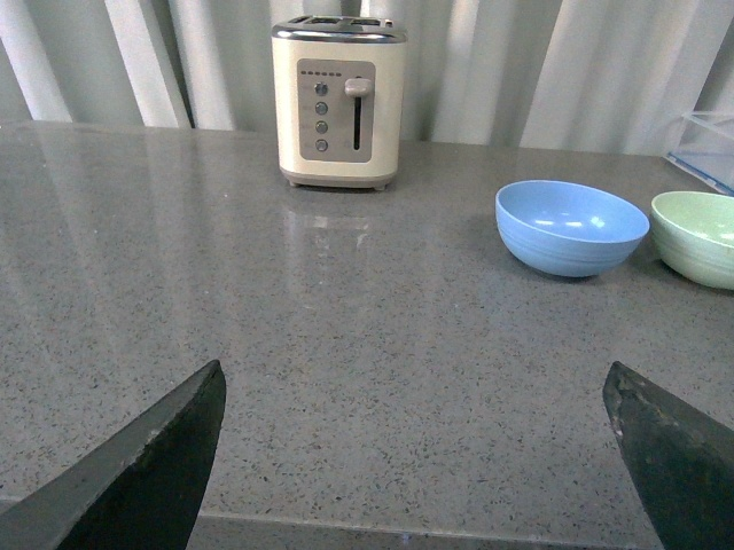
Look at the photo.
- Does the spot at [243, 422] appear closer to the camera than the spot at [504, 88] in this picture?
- yes
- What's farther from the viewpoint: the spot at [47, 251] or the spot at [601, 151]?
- the spot at [601, 151]
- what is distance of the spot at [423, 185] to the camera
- roughly 61.3 cm
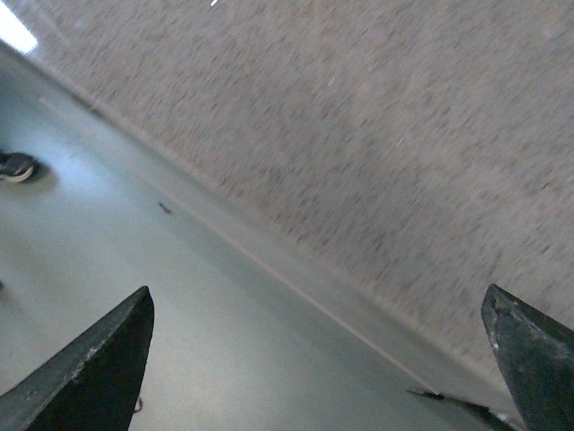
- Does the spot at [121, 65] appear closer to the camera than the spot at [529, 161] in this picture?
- no
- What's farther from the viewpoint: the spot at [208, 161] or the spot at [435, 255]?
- the spot at [208, 161]
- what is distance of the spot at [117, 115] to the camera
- roughly 26.2 cm
